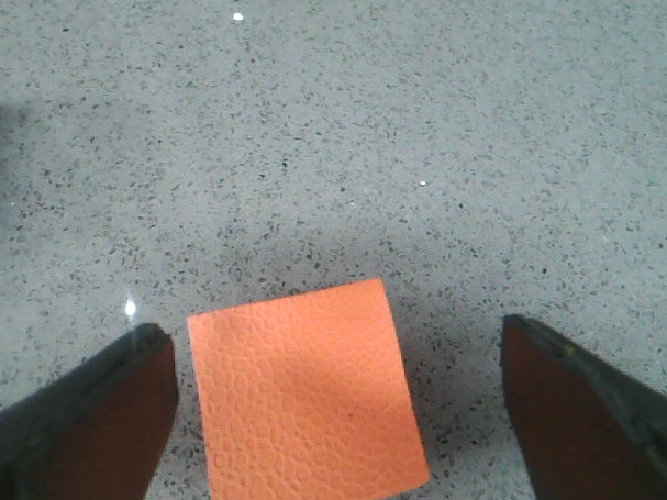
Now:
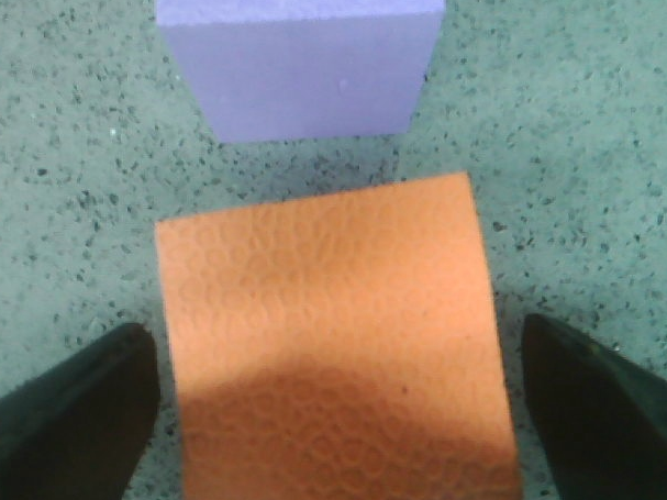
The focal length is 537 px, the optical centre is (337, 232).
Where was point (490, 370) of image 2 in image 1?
moved
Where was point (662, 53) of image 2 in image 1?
[178, 239]
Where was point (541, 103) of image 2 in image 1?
[68, 267]
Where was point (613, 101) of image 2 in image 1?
[125, 273]
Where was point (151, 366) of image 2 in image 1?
on the gripper
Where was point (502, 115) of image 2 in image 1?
[33, 273]
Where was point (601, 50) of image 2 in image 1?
[132, 231]
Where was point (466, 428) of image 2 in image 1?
moved
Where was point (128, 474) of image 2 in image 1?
on the gripper
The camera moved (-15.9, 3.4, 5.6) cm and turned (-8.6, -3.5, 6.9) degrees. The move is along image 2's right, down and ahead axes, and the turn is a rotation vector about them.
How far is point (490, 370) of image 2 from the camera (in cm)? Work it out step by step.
In image 1: it moved, so can't triangulate
Depth ≈ 9.2 cm
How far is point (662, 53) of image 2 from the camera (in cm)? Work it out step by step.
In image 1: (178, 239)
Lens distortion: small
Corrected for the turn = (178, 239) rotated by (8.6, 3.5, -6.9) degrees = (209, 176)
Parallax in x = 209 − 662 = -453 px
Pixels from centre = 209 − 337 = -128 px
Depth = (focal length × move right − pixels from centre × move ahead) ÷ parallax = (537 × (-15.9) − (-128) × 5.6) ÷ (-453) = (-8538.3 − (-716.8)) ÷ (-453) = -7821.5 ÷ (-453) = 17.3 cm
